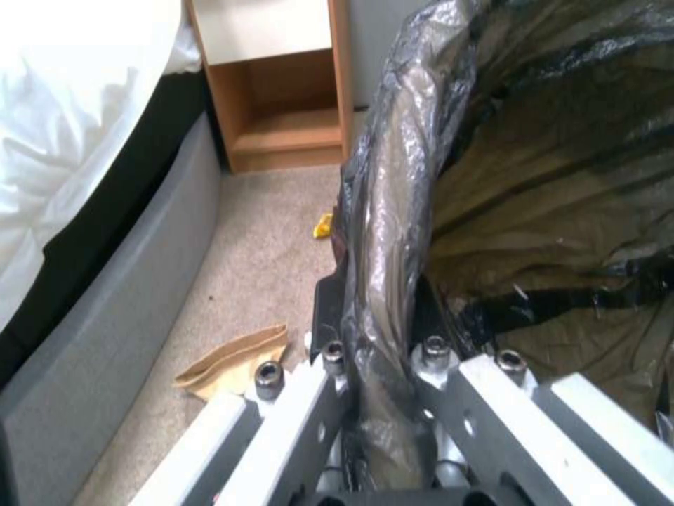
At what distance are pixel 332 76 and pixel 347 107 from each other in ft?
0.91

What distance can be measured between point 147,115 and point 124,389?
427 mm

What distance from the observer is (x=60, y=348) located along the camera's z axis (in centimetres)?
53.5

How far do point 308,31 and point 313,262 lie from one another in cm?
47.9

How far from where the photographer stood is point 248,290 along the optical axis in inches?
33.67

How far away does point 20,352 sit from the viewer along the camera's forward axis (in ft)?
1.63

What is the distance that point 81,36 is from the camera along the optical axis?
0.55 m

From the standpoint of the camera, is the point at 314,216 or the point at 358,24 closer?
the point at 314,216

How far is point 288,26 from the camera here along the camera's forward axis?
37.81 inches

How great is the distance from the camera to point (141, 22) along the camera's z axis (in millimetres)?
645

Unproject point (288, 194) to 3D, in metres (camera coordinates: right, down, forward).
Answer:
(-0.143, -0.143, 1.094)

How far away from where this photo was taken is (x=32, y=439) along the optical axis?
1.639 feet

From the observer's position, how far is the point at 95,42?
570 mm

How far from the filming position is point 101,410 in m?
0.61

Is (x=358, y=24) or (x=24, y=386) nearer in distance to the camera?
(x=24, y=386)

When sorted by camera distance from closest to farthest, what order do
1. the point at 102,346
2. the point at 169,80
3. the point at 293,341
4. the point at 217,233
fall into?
the point at 102,346 → the point at 293,341 → the point at 169,80 → the point at 217,233

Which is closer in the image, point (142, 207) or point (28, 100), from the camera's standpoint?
point (28, 100)

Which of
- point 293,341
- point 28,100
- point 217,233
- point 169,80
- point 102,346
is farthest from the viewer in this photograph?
point 217,233

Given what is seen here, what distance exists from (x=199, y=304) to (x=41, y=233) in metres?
0.36

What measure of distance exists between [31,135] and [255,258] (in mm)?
506

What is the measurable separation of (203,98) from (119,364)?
0.66 meters

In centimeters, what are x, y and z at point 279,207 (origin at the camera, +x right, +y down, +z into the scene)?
(-16.5, -10.7, 105.3)

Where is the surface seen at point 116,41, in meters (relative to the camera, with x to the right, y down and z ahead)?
(-0.373, -0.274, 0.601)
